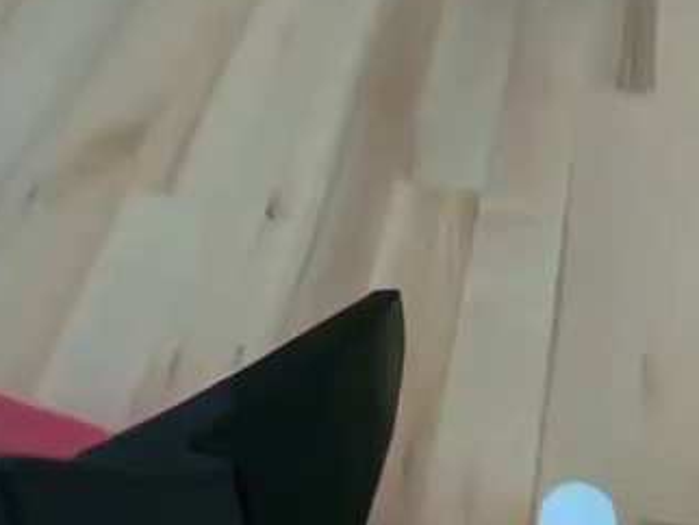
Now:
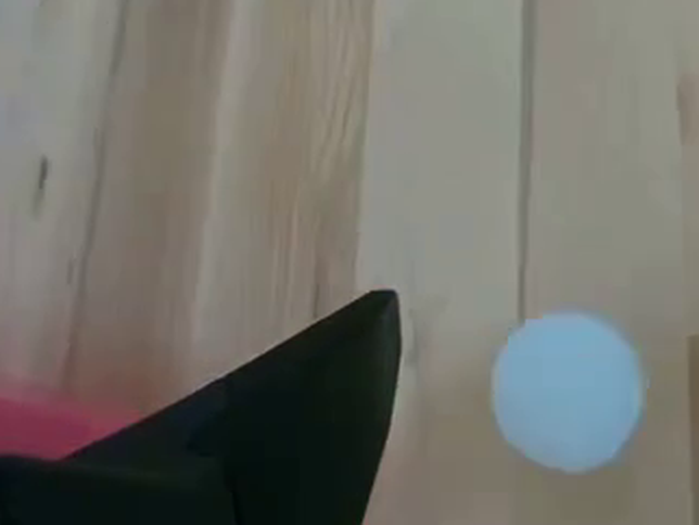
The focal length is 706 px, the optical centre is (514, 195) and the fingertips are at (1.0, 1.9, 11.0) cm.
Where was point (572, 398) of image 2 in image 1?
out of view
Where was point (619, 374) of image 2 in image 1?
[608, 518]
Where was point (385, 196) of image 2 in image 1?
[460, 401]
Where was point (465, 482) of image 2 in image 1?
out of view
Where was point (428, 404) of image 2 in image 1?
out of view
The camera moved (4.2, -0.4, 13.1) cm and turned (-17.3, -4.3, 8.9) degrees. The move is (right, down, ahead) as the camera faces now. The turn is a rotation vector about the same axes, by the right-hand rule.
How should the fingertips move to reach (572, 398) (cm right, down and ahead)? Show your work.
In image 1: out of view, so can't triangulate
Depth by eye ≈ 11.5 cm
Right of the camera = (x − centre x) × depth / focal length = (572 − 514) × 11.5 / 706 = 0.9 cm
Down from the camera = (y − centre y) × depth / focal length = (398 − 195) × 11.5 / 706 = 3.3 cm
Offset = (right, down, depth) − fingertips = (0.9, 3.3, 11.5) − (1.0, 1.9, 11.0) = (-0.1, 1.4, 0.5) cm
Between the fingers? maybe
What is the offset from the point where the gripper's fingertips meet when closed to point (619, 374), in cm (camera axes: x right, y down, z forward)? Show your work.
In image 1: (608, 518)
Lens distortion: small
Without the rotation = (608, 518) rotated by (17.3, 4.3, -8.9) degrees = (683, 268)
Disparity in y = 268 − 374 = -106 px
Pixels from centre = 268 − 195 = 73 px
Depth = (focal length × move down − pixels from centre × move ahead) / disparity = (706 × (-0.4) − 73 × 13.1) / (-106) = (-282.4 − 956.3) / (-106) = -1238.7 / (-106) = 11.7 cm
Right of the camera = (x − centre x) × depth / focal length = (619 − 514) × 11.7 / 706 = 1.7 cm
Down from the camera = (y − centre y) × depth / focal length = (374 − 195) × 11.7 / 706 = 3.0 cm
Offset = (right, down, depth) − fingertips = (1.7, 3.0, 11.7) − (1.0, 1.9, 11.0) = (0.7, 1.1, 0.7) cm
Between the fingers? maybe
